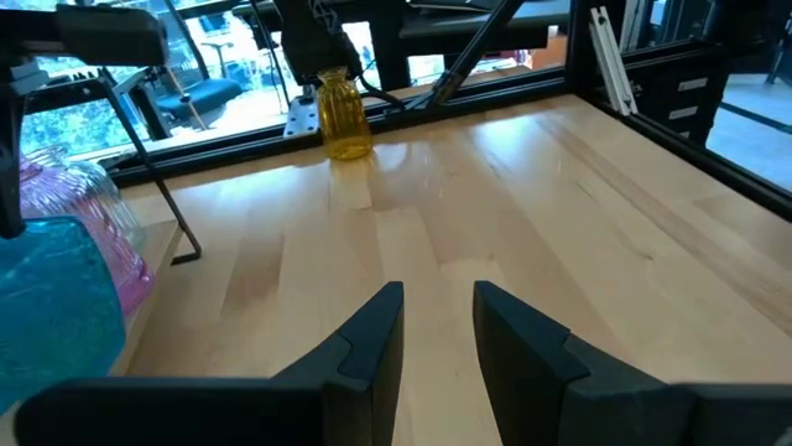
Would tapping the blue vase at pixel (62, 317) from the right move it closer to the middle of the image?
no
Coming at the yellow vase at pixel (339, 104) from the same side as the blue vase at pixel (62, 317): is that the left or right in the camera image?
left
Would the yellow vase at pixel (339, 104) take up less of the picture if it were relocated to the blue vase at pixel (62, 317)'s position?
no
